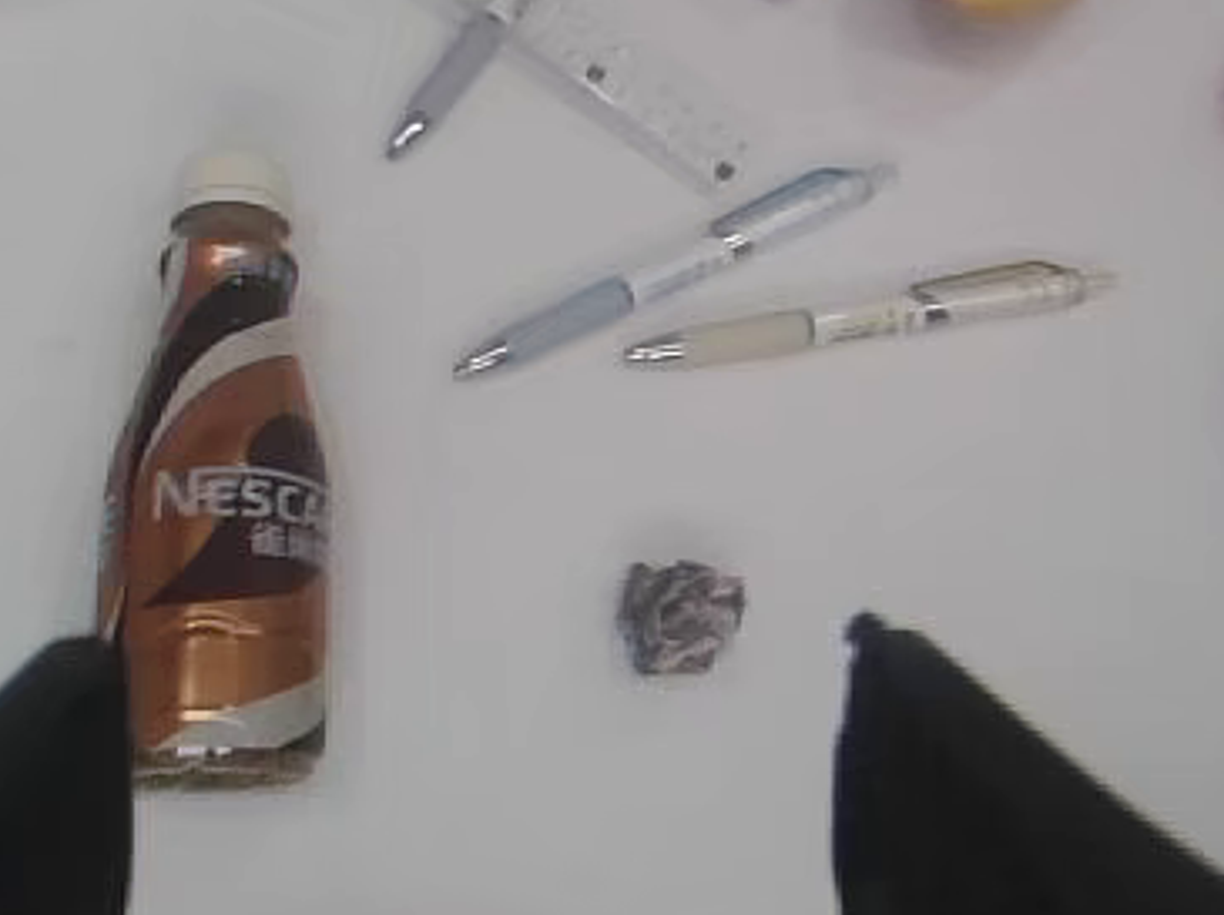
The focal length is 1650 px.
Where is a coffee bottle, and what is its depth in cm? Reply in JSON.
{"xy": [209, 604], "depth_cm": 38.7}
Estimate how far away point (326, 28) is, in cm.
51.2
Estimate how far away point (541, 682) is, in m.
0.445
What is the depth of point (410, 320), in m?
0.479
